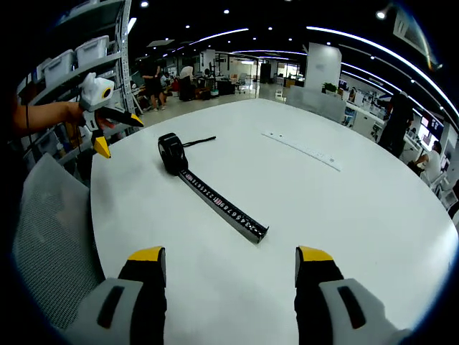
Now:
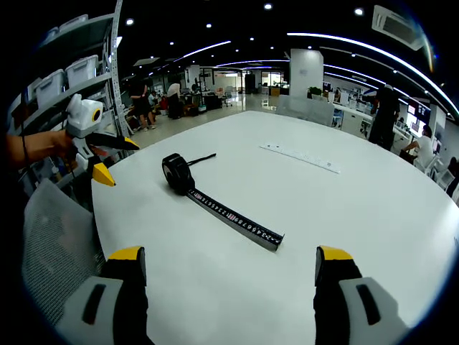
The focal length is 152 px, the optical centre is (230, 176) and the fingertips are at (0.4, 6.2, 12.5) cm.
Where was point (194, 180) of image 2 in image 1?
[188, 161]
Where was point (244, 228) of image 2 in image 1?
[229, 214]
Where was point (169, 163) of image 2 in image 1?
[164, 142]
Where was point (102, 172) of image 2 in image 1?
[101, 144]
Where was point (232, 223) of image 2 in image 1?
[217, 208]
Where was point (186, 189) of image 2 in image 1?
[178, 169]
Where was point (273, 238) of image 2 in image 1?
[256, 229]
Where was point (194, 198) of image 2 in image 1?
[185, 178]
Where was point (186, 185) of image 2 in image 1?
[179, 165]
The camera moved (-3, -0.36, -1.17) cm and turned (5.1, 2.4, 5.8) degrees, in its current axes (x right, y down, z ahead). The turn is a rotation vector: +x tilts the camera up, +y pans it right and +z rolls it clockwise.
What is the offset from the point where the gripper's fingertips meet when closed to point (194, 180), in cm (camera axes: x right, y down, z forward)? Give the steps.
In image 1: (188, 161)
Lens distortion: too large to triangulate
Depth by eye ≈ 35.8 cm
Right of the camera ≈ -8.7 cm
Down from the camera ≈ 0.9 cm
From the fingertips = (right, down, depth) - fingertips = (-8.7, 0.9, 35.8) - (0.4, 6.2, 12.5) = (-9.1, -5.3, 23.3) cm
If I closed now, would that point be between the fingertips? no
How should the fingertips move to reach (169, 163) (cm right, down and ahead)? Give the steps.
In image 1: (164, 142)
Lens distortion: too large to triangulate
Depth by eye ≈ 32.5 cm
Right of the camera ≈ -14.0 cm
Down from the camera ≈ -3.0 cm
From the fingertips = (right, down, depth) - fingertips = (-14.0, -3.0, 32.5) - (0.4, 6.2, 12.5) = (-14.4, -9.2, 20.0) cm
If I closed now, would that point be between the fingertips? no
